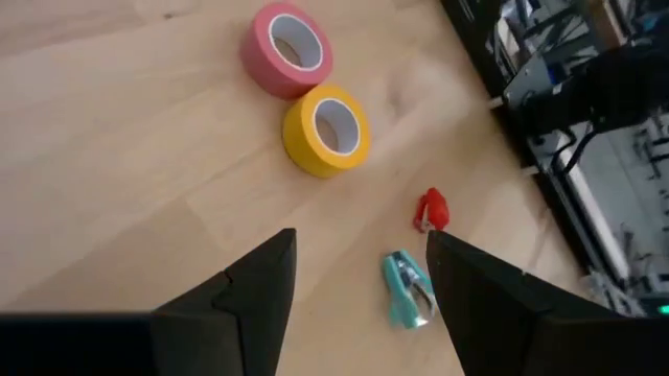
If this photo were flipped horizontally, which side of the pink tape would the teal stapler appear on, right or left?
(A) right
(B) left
B
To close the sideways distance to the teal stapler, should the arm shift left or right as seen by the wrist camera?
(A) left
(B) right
B
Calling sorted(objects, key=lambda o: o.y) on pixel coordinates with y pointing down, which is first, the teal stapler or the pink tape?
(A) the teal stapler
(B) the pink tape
B
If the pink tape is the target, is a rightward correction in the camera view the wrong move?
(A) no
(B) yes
B
